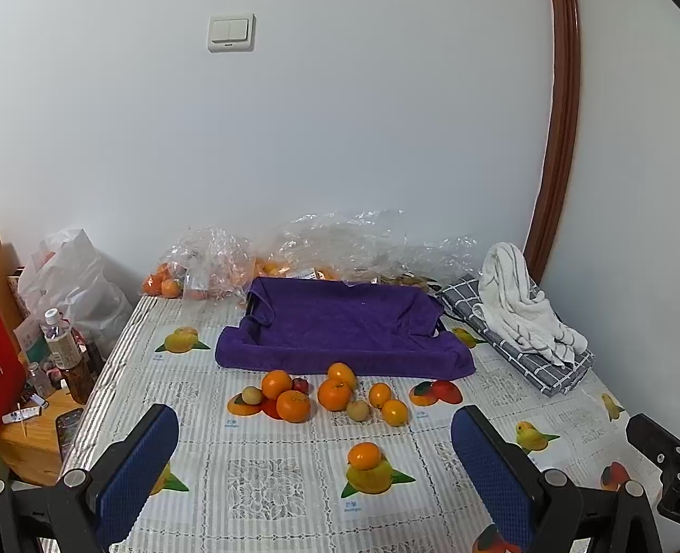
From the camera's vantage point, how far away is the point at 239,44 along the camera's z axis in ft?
1.664

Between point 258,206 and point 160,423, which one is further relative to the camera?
point 258,206

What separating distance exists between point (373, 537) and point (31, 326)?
786 millimetres

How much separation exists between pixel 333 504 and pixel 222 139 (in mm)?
636

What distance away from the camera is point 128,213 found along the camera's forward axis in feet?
1.982

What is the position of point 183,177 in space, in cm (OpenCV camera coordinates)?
(-31.5, -21.2, 60.3)

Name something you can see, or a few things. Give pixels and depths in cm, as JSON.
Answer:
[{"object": "grey checked cloth", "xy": [529, 360], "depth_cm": 49.3}, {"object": "purple towel", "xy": [344, 330], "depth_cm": 54.3}, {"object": "counter", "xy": [266, 482], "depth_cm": 28.5}, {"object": "white striped towel", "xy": [521, 306], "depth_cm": 53.9}, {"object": "single orange", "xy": [364, 454], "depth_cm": 31.3}]

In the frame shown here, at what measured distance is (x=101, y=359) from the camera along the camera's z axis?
21.11 inches

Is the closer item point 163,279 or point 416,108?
point 163,279

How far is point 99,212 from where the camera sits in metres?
0.584

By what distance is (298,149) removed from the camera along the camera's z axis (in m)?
0.628

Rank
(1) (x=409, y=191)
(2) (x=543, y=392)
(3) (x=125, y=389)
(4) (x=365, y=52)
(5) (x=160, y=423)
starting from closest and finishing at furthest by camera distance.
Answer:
(5) (x=160, y=423), (3) (x=125, y=389), (2) (x=543, y=392), (4) (x=365, y=52), (1) (x=409, y=191)

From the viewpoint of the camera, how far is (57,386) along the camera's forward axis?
0.490m

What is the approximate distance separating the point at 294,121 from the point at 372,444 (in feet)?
1.894

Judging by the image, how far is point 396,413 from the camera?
0.373 m

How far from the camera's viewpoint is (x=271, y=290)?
1.975 feet

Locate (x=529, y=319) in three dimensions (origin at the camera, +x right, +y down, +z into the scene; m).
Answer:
(0.349, 0.070, 0.531)

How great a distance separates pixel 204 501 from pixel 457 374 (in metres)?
0.395
